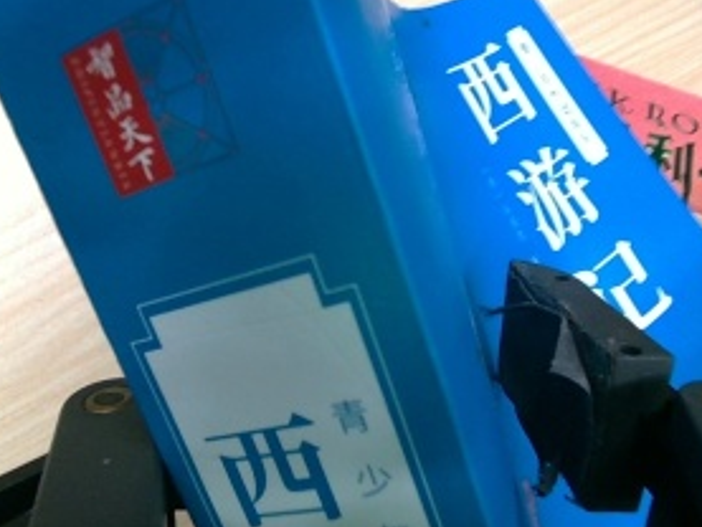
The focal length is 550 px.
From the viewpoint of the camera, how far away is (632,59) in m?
0.339

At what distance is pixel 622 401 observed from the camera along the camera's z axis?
7.2 centimetres

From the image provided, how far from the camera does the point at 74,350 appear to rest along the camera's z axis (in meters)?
0.198

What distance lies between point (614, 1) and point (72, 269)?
34.9 centimetres

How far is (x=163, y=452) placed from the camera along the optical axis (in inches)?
2.47

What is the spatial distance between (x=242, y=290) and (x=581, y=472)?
54 millimetres

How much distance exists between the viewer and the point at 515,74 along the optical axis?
6.17 inches

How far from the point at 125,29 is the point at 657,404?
7.9cm

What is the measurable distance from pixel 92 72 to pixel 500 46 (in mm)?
126

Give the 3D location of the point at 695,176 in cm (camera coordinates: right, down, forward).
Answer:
(14.0, -3.5, 22.6)

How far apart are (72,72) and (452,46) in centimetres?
12.3

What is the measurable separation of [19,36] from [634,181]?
0.508 feet

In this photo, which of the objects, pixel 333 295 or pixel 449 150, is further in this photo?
pixel 449 150

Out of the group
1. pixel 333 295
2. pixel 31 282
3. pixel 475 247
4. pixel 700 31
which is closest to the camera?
pixel 333 295

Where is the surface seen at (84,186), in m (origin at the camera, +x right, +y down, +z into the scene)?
(-0.027, -0.008, 0.055)

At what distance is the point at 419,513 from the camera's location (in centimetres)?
6.1

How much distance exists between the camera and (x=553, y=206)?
0.153m

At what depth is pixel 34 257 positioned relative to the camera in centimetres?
20.2

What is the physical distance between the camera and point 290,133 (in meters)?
0.050

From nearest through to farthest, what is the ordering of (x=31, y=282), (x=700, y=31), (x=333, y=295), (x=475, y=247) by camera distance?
(x=333, y=295), (x=475, y=247), (x=31, y=282), (x=700, y=31)

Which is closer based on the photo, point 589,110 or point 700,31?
point 589,110

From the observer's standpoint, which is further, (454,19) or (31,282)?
(31,282)

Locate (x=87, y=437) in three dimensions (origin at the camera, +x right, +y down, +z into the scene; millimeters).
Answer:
(-32, 21, 65)
